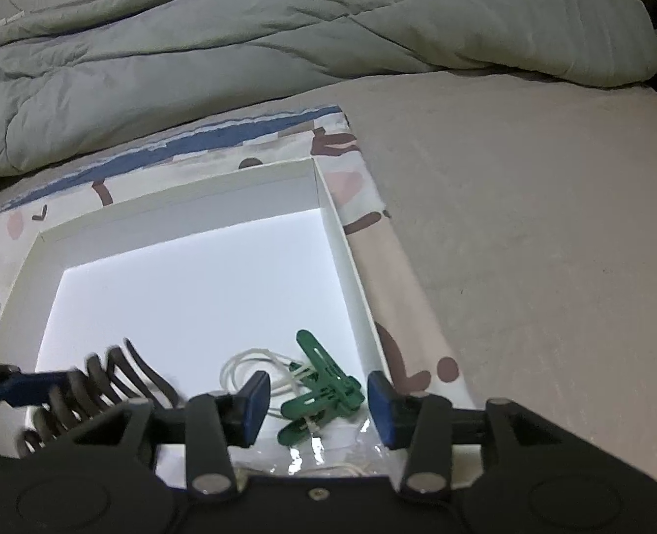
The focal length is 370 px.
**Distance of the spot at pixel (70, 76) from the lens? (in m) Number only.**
0.454

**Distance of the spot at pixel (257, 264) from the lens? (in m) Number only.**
0.274

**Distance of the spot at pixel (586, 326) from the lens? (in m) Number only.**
0.223

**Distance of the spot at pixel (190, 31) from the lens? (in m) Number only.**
0.453

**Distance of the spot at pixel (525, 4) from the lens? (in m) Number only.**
0.479

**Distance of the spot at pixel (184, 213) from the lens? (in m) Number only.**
0.290

